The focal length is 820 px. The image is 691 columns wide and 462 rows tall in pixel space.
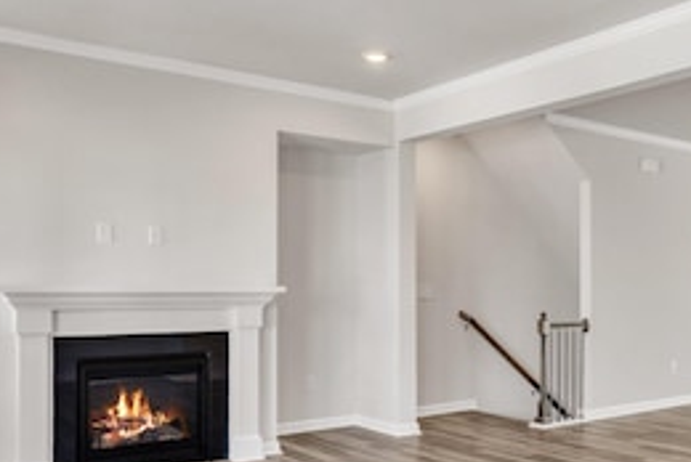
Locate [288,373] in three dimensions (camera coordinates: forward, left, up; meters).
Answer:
(6.81, 0.44, -1.19)

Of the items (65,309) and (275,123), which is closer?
(65,309)

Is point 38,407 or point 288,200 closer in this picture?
point 38,407

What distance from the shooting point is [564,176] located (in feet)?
24.0

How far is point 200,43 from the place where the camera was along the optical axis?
214 inches

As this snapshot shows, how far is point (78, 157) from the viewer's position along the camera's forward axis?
548 centimetres

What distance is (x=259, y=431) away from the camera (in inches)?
230

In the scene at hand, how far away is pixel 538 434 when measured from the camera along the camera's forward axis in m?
6.50

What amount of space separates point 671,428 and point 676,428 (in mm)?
45

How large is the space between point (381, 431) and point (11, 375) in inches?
111

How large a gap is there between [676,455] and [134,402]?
375 cm

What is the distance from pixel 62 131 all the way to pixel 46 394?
5.30 feet

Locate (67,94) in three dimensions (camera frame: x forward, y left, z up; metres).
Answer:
(5.49, 1.67, 0.82)

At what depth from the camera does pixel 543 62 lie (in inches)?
209

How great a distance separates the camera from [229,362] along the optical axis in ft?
19.0

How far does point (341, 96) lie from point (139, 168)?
1.69 meters

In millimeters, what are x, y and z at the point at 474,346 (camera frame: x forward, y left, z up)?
(7956, -1297, -1159)

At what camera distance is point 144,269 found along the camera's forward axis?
5645mm

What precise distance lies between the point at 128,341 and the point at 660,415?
186 inches

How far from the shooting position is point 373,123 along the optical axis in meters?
6.70
